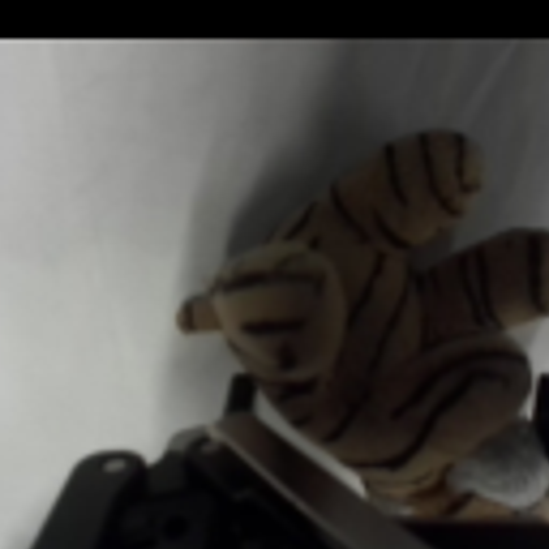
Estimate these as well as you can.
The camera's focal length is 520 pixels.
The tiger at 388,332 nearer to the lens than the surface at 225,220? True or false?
true
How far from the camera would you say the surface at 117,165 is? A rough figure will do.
17 cm
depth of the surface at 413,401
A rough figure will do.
12 cm
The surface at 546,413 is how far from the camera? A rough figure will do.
13 cm
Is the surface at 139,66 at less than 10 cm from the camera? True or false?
false
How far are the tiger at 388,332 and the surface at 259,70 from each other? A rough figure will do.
9 cm
